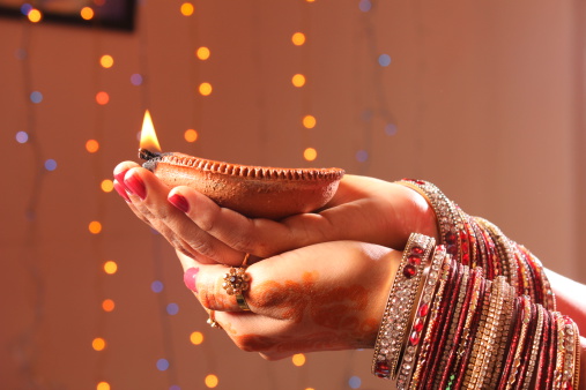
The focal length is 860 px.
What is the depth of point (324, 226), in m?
0.44
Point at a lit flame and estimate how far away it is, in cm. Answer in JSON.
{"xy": [148, 135], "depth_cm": 45.1}
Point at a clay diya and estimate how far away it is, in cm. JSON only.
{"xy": [247, 182], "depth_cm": 40.6}
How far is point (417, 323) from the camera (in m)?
0.41
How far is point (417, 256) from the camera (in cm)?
42.5
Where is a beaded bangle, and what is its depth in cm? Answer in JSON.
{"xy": [400, 305], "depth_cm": 41.3}
